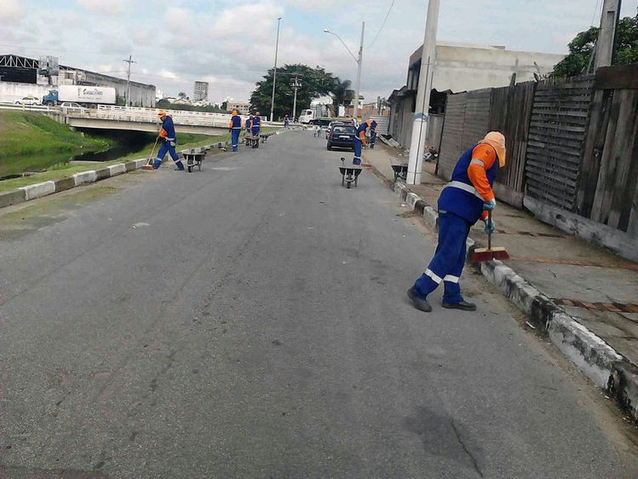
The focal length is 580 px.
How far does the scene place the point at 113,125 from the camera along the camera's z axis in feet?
175

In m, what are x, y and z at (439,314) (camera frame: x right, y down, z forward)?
(1.16, 0.73, 5.60)

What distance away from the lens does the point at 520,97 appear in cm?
1156

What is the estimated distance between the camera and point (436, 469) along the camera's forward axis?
10.2 feet

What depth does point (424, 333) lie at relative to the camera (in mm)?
5070

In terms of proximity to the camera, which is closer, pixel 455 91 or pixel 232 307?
pixel 232 307

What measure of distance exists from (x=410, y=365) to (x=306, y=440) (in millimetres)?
1350

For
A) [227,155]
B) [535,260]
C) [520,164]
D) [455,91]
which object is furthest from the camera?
[455,91]

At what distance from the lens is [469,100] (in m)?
15.1

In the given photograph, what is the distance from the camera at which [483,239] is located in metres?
8.84

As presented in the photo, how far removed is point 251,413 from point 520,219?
27.2ft

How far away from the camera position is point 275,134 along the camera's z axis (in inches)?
1837

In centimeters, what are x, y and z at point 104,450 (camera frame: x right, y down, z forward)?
(-113, 111, 307)

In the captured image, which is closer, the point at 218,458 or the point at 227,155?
the point at 218,458

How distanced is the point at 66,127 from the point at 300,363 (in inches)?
2101

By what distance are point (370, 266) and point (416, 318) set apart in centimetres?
186

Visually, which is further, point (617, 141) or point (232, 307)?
point (617, 141)

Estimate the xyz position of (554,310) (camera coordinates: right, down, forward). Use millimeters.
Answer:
(2137, 647, 5280)

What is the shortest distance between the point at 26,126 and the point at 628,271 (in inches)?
1771

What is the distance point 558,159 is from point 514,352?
5.79 metres

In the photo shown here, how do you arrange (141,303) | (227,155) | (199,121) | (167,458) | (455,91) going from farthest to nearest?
(199,121)
(455,91)
(227,155)
(141,303)
(167,458)

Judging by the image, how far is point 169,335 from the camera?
15.2 feet

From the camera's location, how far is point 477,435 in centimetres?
345
